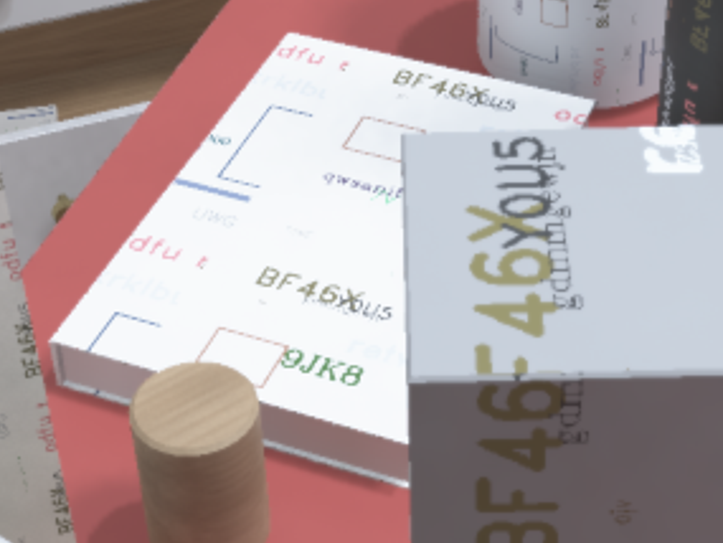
Input: Estimate the camera's range to pixel (156, 110).
Output: 71.4 cm
Input: Estimate the camera's range to the cylinder located at (201, 465).
Output: 51.5 cm
Input: Estimate the camera's range to pixel (239, 473).
Output: 52.4 cm
Input: Estimate the camera's range to the box located at (610, 470).
Output: 34.1 cm
Input: Estimate the camera's range to pixel (612, 194).
Output: 36.0 cm
Input: Estimate the camera's range to pixel (69, 161).
Output: 168.0 cm
Input: Please report the distance between the lens and pixel (650, 305).
Output: 33.7 cm
Input: Distance of the cylinder located at (201, 465) relative to the box located at (610, 470)?
Output: 19.6 cm
